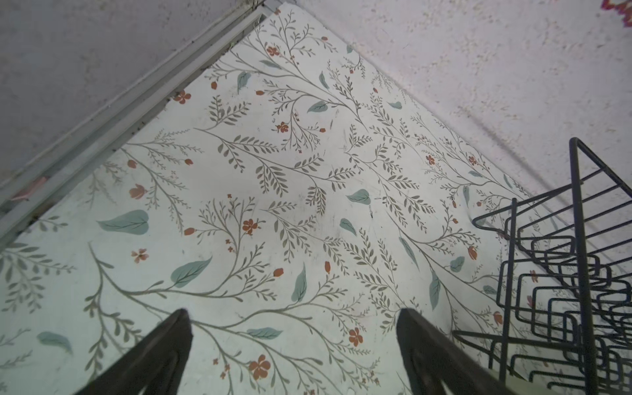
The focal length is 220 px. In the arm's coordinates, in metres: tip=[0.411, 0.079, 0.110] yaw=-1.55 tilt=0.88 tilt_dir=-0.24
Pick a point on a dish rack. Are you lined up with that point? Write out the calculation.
Dish rack: at (558, 314)
Where the gripper would land, going straight down: (258, 307)
Error right in the picture ≈ 0.408 m
Error up in the picture ≈ -0.019 m
Picture right, in the arm's axes = (cos(yaw), sin(yaw)) = (cos(-1.55), sin(-1.55)) = (0.021, -1.000)
Picture up, in the arm's axes = (-sin(yaw), cos(yaw)) = (1.000, 0.021)
Move = error right * picture right + error up * picture up = 0.408 * (0.021, -1.000) + (-0.019) * (1.000, 0.021) = (-0.010, -0.408) m
Goal = tip + move = (0.411, 0.079) + (-0.010, -0.408) = (0.401, -0.329) m
Distance to move = sqrt((-0.010)^2 + (-0.408)^2) = 0.408 m
Lined up (within 0.02 m)? 0.408 >= 0.02, so no
